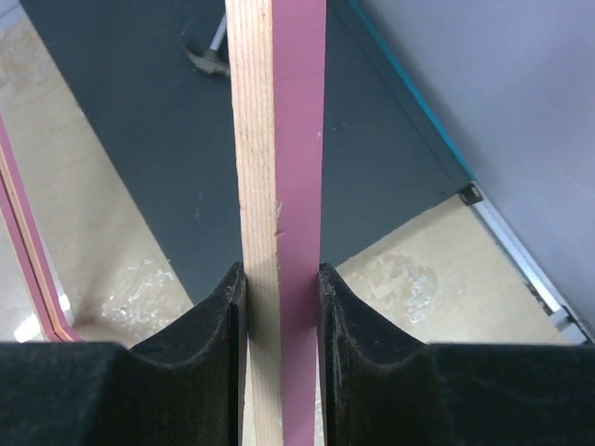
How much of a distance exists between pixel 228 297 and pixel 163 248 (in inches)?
11.99

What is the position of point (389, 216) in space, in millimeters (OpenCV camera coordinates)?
(86, -6, 383)

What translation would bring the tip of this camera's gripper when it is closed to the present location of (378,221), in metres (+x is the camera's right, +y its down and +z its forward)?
(0.081, -0.019, 0.233)

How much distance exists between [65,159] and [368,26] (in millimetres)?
355

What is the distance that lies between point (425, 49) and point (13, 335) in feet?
1.70

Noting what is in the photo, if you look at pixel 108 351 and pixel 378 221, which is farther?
pixel 378 221

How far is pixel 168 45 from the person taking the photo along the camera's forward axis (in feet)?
1.34

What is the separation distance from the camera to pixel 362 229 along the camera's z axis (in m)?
0.38

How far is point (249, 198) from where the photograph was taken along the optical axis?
0.373 feet

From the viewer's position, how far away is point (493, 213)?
43.9 centimetres

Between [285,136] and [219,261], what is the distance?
11.72 inches

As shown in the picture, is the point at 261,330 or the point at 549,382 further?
the point at 261,330

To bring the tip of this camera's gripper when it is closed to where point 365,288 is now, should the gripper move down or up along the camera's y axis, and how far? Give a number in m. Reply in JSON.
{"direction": "down", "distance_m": 0.050}

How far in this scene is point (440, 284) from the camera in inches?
16.40

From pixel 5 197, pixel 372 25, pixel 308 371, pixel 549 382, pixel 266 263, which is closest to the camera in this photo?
pixel 549 382

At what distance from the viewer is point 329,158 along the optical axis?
39.0cm

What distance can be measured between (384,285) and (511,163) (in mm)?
168

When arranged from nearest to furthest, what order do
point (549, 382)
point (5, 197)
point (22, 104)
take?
point (549, 382) < point (5, 197) < point (22, 104)

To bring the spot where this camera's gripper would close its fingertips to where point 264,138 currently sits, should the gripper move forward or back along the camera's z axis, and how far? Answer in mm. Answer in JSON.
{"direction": "back", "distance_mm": 47}

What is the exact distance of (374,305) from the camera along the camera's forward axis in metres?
0.42

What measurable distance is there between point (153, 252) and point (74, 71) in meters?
0.20

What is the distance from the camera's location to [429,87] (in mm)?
421

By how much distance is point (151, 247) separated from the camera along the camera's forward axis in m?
0.43

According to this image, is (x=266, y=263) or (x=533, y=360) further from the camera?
(x=266, y=263)

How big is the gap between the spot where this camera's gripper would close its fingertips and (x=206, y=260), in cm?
25.0

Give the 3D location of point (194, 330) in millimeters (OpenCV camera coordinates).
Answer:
(-22, 23, 84)

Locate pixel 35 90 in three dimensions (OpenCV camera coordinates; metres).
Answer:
(-0.300, -0.152, 0.454)
